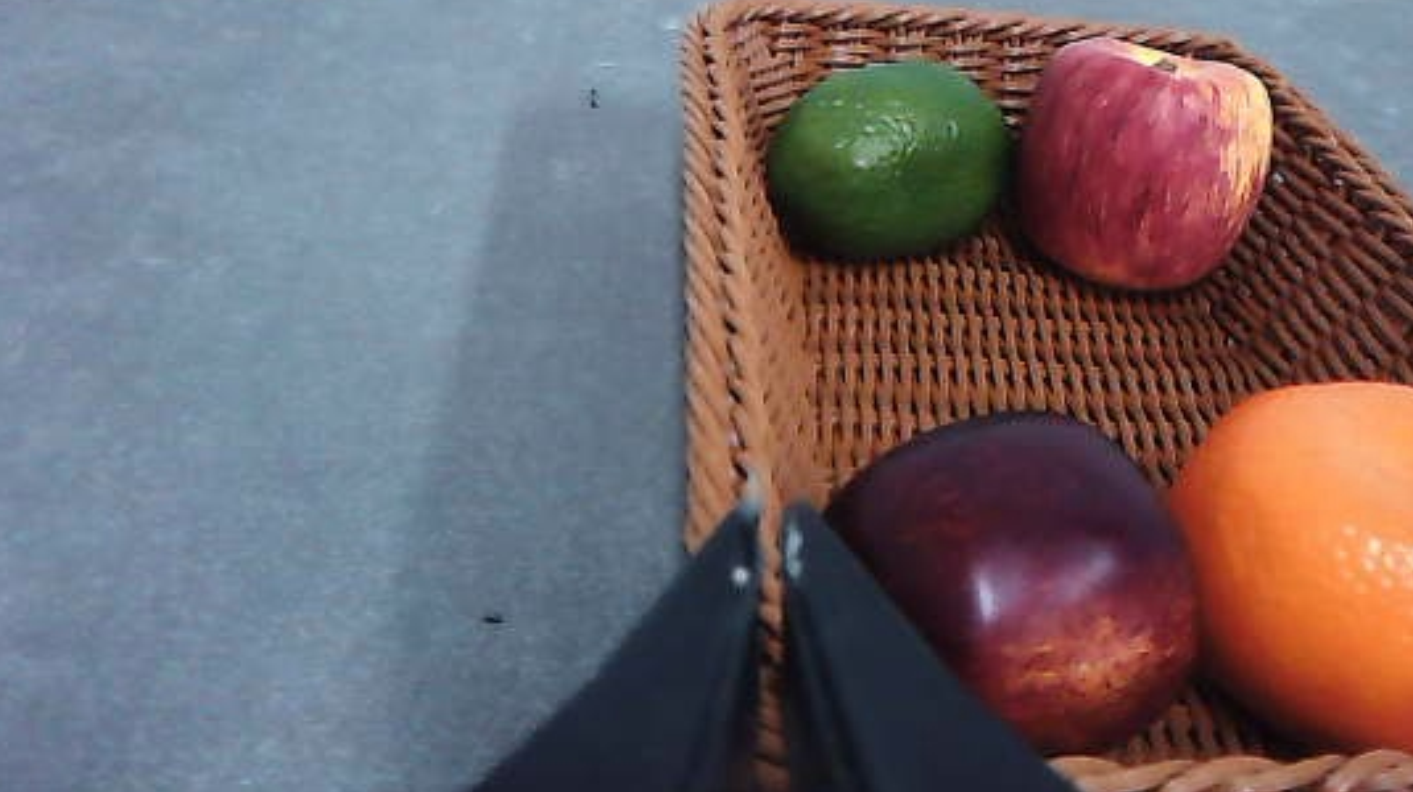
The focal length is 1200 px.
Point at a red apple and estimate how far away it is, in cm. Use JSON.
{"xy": [1144, 151], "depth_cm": 33.0}
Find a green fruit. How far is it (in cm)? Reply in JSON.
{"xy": [891, 151], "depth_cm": 33.5}
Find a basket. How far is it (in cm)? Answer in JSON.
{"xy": [820, 360], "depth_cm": 32.3}
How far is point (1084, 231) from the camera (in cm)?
34.6
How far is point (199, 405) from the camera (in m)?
0.298
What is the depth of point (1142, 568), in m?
0.198
